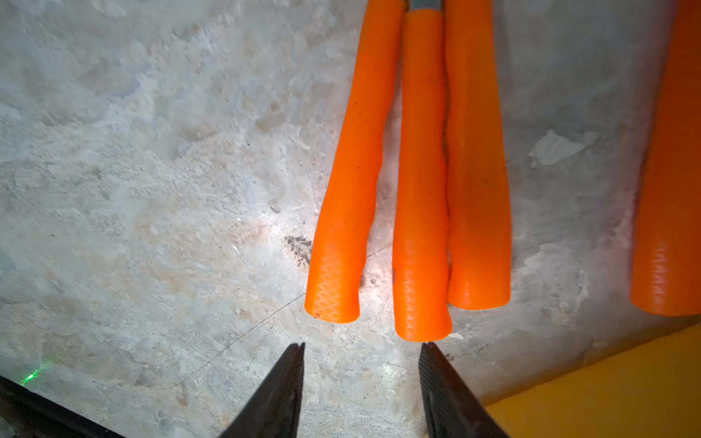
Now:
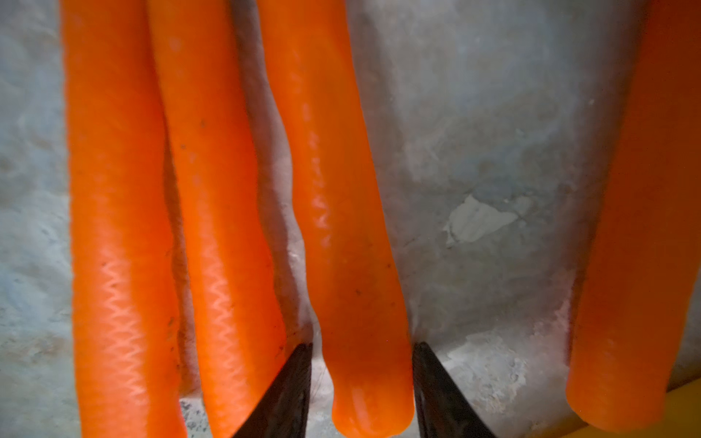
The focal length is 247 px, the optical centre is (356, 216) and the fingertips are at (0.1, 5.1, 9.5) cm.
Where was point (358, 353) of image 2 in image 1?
[481, 228]
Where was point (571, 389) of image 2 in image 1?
[632, 288]
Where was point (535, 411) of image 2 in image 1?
[596, 326]
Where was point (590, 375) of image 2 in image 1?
[648, 269]
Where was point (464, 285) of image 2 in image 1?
[541, 200]
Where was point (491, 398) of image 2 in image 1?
[557, 308]
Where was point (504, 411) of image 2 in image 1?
[568, 323]
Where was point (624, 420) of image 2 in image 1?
[675, 306]
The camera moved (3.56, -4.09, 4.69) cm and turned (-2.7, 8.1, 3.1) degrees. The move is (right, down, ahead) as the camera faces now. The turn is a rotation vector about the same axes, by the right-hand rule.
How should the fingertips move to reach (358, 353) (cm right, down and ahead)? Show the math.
Same point in image 1: (481, 228)
Lens distortion: small
Corrected for the turn = (481, 228) rotated by (2.7, -8.1, -3.1) degrees = (440, 211)
Disparity in y = 211 - 353 = -142 px
Pixels from centre = 211 - 216 = -5 px
Depth = (focal length × move down - pixels from centre × move ahead) / disparity = (247 × (-4.09) - (-5) × 4.69) / (-142) = (-1010.23 - (-23.45)) / (-142) = -986.78 / (-142) = 6.9 cm
Right of the camera ≈ 0.0 cm
Down from the camera ≈ 3.6 cm
From the fingertips = (right, down, depth) - fingertips = (0.0, 3.6, 6.9) - (0.1, 5.1, 9.5) = (-0.1, -1.5, -2.6) cm
Would closing now pinch that exact spot? no
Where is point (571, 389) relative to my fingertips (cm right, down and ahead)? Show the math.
Same point in image 1: (632, 288)
Lens distortion: small
Corrected for the turn = (632, 288) rotated by (2.7, -8.1, -3.1) degrees = (564, 255)
Disparity in y = 255 - 389 = -134 px
Pixels from centre = 255 - 216 = 39 px
Depth = (focal length × move down - pixels from centre × move ahead) / disparity = (247 × (-4.09) - 39 × 4.69) / (-134) = (-1010.23 - 182.91) / (-134) = -1193.14 / (-134) = 8.9 cm
Right of the camera ≈ 7.7 cm
Down from the camera ≈ 5.9 cm
From the fingertips = (right, down, depth) - fingertips = (7.7, 5.9, 8.9) - (0.1, 5.1, 9.5) = (7.6, 0.8, -0.6) cm
Would closing now pinch that exact spot? no
